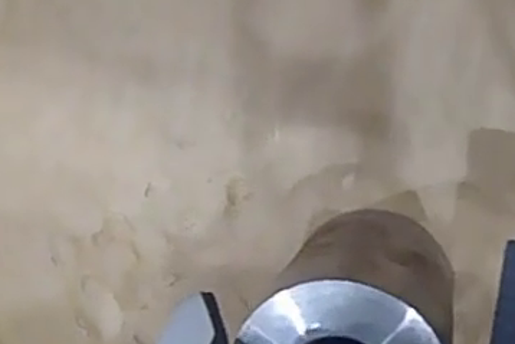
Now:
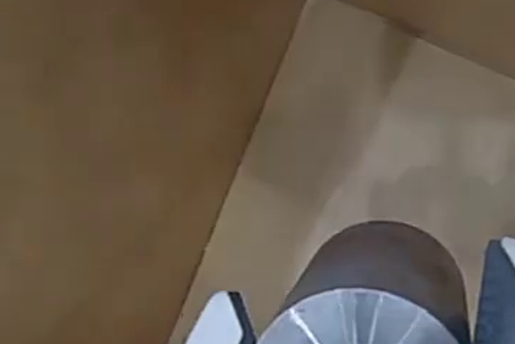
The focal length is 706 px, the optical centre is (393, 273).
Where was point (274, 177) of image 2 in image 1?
out of view
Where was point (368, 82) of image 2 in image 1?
out of view
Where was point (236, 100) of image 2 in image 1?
out of view
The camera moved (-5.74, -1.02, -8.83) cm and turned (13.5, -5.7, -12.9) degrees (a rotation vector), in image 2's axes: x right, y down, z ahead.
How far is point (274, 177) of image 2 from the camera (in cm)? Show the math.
In image 1: out of view, so can't triangulate
Depth ≈ 26.5 cm
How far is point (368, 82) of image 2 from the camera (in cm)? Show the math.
In image 1: out of view, so can't triangulate
Depth ≈ 25.1 cm
